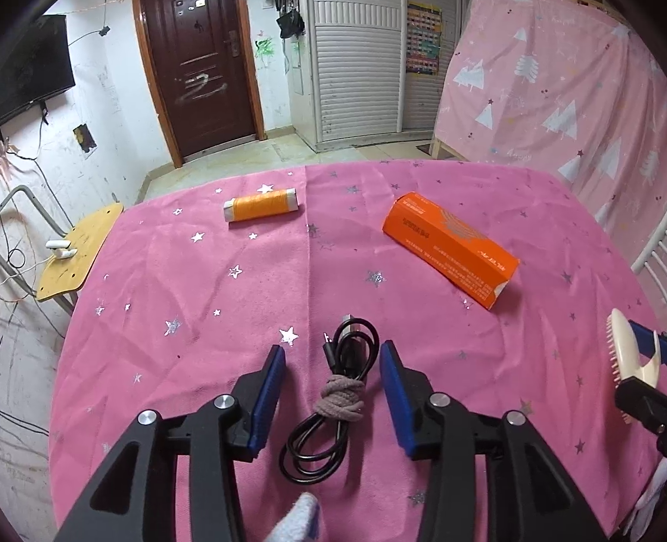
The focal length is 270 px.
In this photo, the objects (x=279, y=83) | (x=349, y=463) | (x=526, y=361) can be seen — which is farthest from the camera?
(x=279, y=83)

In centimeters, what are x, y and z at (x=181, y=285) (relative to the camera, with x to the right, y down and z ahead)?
(-10.2, 0.9, 15.7)

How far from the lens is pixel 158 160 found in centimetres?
188.8

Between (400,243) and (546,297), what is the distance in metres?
0.118

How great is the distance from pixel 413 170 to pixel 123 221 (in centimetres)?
31.3

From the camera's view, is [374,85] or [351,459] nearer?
[351,459]

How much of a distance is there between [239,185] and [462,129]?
1585 mm

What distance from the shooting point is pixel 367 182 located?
0.229 m

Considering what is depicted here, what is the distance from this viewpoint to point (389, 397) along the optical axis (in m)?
0.095

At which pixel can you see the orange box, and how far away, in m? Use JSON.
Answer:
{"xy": [450, 247], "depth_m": 0.151}

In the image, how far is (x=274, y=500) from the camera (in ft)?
0.257

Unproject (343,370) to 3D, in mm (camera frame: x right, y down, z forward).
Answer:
(5, 45, 114)

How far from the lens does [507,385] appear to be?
4.29 inches

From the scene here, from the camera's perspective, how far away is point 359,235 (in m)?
0.182

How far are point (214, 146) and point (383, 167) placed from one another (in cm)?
243.8

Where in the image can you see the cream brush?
[627,359]

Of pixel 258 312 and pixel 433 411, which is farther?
pixel 258 312

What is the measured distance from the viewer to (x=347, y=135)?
1.916 m

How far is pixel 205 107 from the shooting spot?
70.96 inches
